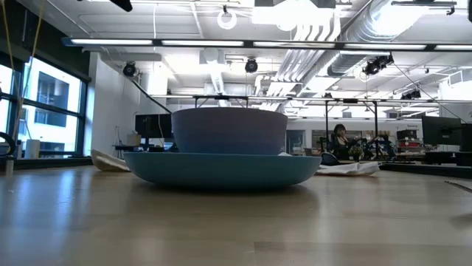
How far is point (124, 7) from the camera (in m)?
0.465
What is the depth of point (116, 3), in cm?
46.3
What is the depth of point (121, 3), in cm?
45.9
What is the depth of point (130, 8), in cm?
47.1
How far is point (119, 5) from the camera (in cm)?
46.5
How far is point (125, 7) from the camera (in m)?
0.465
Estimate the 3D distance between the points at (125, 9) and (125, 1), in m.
0.015
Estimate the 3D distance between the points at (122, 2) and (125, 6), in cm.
0.8
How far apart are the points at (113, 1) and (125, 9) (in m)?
0.023
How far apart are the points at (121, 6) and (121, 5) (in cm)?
0.2
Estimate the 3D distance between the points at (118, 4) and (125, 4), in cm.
1.4
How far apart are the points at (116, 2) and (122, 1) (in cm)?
1.2
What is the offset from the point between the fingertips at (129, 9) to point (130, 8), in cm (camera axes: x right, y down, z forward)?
0.3, -0.1, -0.4
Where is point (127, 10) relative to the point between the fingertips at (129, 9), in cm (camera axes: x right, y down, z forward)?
-0.3, 0.3, -0.3
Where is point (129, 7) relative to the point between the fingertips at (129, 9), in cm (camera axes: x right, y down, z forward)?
0.2, -0.2, -0.5
